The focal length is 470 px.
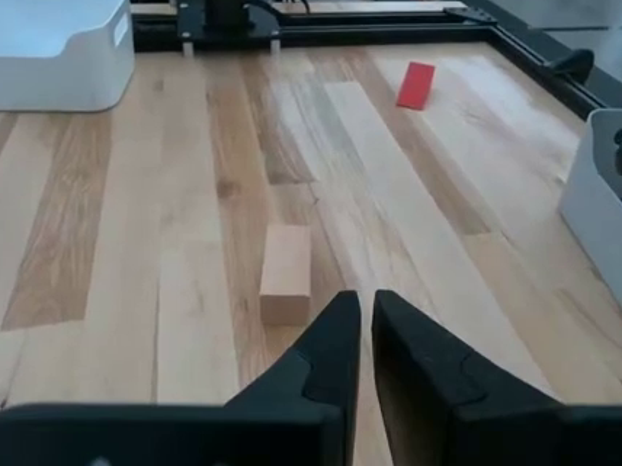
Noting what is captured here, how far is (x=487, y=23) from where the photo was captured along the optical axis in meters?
0.668

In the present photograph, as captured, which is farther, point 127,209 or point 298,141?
point 298,141

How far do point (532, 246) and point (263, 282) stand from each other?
213 millimetres

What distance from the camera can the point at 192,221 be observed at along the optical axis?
1.176ft

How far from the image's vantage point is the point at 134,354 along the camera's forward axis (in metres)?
0.273

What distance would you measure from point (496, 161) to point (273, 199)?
21.7 cm

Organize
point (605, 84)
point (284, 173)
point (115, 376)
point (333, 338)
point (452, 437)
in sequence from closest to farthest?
point (452, 437) < point (333, 338) < point (115, 376) < point (284, 173) < point (605, 84)

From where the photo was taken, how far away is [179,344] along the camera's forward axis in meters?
0.279

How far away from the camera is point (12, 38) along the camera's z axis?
52.6cm

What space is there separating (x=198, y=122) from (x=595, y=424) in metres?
0.466

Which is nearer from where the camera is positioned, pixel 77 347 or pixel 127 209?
pixel 77 347

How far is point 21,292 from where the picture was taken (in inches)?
11.89

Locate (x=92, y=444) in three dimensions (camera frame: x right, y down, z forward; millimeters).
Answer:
(-16, 16, 35)

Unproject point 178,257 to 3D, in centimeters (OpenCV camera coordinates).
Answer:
(-9.2, 1.7, 33.1)

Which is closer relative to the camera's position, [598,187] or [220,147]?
[598,187]

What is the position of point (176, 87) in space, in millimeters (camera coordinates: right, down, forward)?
(-146, -158, 515)

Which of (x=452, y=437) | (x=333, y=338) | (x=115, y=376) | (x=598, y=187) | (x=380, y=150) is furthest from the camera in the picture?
(x=380, y=150)

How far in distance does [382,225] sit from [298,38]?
35.7 cm

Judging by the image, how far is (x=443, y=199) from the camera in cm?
39.3

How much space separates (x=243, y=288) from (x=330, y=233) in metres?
0.082

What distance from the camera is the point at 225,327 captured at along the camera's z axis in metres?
0.289

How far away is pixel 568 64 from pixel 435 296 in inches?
16.10

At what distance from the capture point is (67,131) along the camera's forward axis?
44.1 centimetres
